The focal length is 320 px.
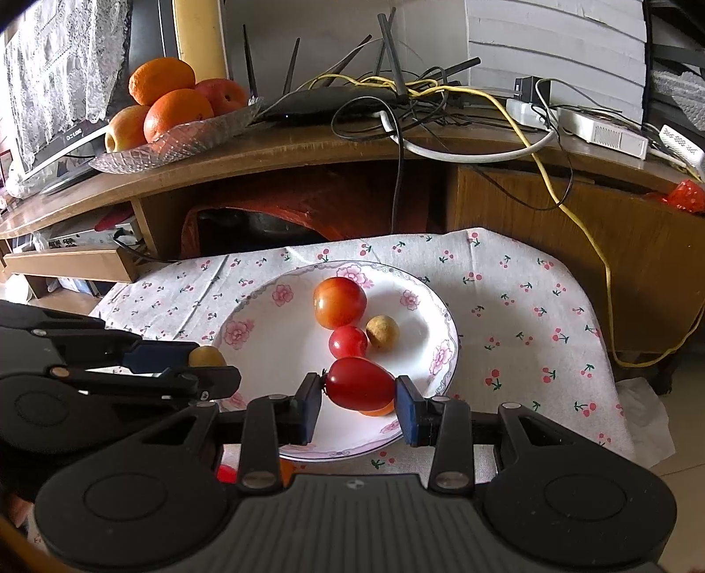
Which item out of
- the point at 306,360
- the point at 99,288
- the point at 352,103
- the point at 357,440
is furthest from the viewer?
the point at 99,288

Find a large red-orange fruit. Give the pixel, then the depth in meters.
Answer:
(339,302), 0.251 meters

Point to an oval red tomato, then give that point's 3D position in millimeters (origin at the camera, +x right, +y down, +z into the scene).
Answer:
[359,382], at (2, 33, 139)

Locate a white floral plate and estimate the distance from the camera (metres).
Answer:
(265, 318), 0.278 metres

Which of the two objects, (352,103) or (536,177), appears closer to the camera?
(536,177)

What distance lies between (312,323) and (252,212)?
0.238m

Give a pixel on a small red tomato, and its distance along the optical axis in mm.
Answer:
(348, 342), 235 mm

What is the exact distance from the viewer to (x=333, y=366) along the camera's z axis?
14.7cm

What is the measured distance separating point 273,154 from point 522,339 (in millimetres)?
284

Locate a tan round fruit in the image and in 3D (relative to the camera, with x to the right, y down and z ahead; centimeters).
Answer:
[206, 355], at (-8.4, 2.8, 17.3)

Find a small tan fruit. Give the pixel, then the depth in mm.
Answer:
(382, 332), 236 mm

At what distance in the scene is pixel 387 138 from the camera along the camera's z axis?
0.910 feet

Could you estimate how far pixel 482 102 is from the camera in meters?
0.474

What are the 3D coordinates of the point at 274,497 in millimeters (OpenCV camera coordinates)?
(-15, 35, 51)

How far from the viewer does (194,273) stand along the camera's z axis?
375 millimetres

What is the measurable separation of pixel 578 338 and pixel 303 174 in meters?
0.393

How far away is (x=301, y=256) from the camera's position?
0.361m

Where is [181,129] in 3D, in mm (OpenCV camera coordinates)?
(-170, -174, 256)

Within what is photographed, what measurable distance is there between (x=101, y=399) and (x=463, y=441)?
109 mm

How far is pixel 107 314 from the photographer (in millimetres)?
333

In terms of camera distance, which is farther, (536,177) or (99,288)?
(99,288)

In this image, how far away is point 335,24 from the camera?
1.531 feet

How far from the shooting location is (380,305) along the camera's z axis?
277mm
